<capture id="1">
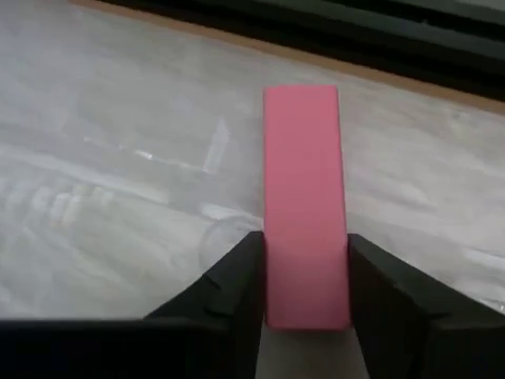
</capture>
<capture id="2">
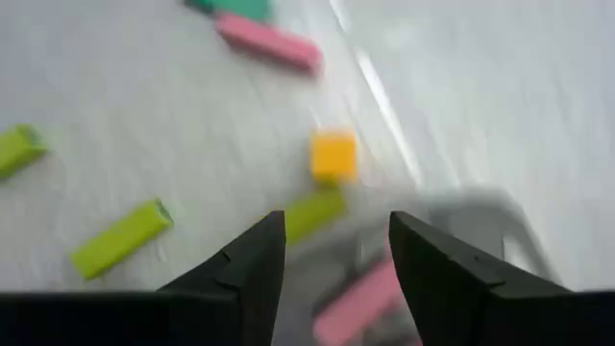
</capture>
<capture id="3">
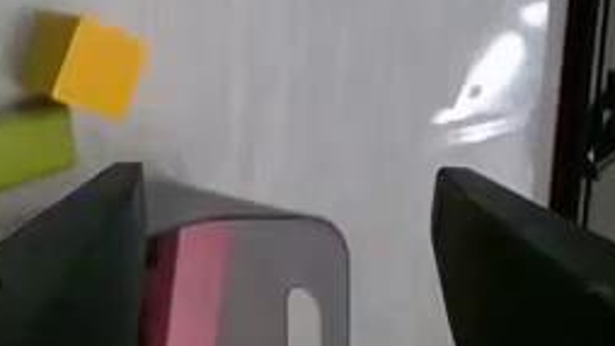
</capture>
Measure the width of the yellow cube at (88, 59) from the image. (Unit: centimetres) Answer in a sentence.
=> Measured across, the yellow cube at (88, 59) comes to 3.2 centimeters.
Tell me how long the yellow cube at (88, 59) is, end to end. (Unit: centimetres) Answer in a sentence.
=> Judging from the image, the yellow cube at (88, 59) is about 4.5 centimeters long.
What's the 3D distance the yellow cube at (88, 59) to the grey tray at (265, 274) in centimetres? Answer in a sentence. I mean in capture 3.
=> Going straight from the yellow cube at (88, 59) to the grey tray at (265, 274) covers 15.3 centimeters.
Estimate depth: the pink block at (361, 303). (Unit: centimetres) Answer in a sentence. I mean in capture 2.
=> Along the camera's viewing axis, the pink block at (361, 303) is 21.9 centimeters out.
